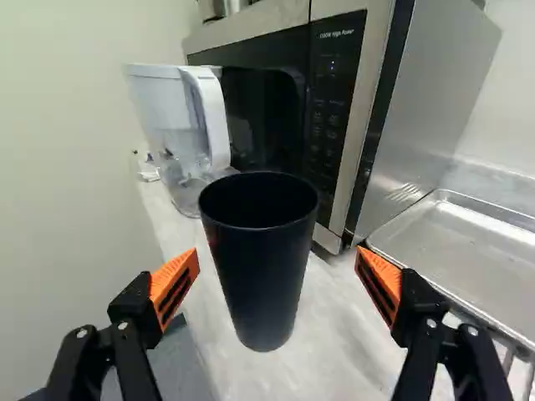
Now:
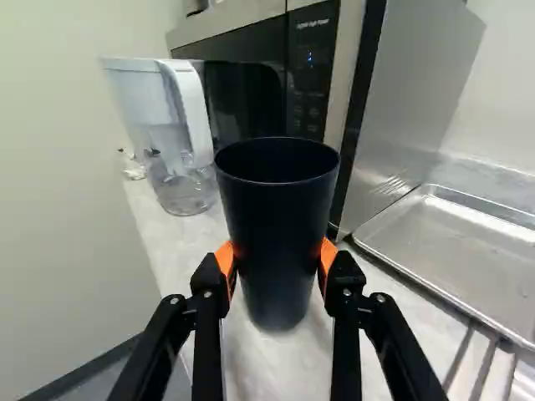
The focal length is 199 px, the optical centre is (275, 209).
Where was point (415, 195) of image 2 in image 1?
[429, 201]
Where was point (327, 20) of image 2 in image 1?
[351, 31]
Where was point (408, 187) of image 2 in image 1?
[422, 193]
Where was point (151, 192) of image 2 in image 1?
[166, 194]
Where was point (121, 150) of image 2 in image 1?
[135, 152]
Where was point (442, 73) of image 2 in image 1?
[459, 80]
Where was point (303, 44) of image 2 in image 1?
[326, 53]
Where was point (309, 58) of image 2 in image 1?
[331, 67]
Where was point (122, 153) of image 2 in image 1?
[136, 155]
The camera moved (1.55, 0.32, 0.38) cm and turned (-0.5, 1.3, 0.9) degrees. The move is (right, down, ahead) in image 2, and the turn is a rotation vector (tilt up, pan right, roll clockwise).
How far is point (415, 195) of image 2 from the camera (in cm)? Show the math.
Same point in image 1: (429, 201)
Lens distortion: small
Corrected for the turn = (429, 201) rotated by (0.5, -1.3, -0.9) degrees = (422, 197)
Shift in x = 422 − 415 = 7 px, too small to triangulate
Depth by eye ≈ 44.4 cm
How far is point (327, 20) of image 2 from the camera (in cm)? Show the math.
Same point in image 1: (351, 31)
Lens distortion: small
Corrected for the turn = (351, 31) rotated by (0.5, -1.3, -0.9) degrees = (344, 28)
Shift in x = 344 − 327 = 17 px
Pixels from centre = 344 − 275 = 69 px
Depth = (focal length × move right − pixels from centre × move ahead) / shift = (199 × 1.55 − 69 × 0.38) / 17 = (308.45 − 26.22) / 17 = 282.23 / 17 = 16.6 cm
